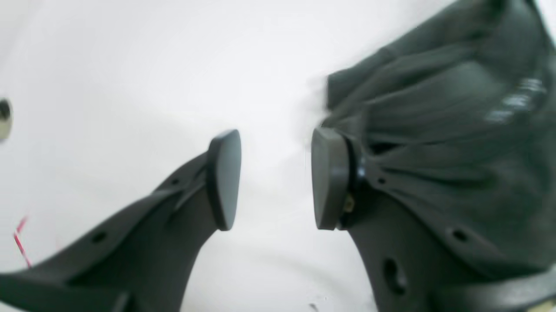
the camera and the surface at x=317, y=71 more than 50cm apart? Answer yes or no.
no
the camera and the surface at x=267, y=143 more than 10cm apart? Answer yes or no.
yes
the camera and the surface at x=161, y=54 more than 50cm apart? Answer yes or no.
no
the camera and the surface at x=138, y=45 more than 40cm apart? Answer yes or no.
no
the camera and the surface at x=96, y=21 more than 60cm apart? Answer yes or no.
no
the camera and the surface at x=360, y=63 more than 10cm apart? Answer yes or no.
yes
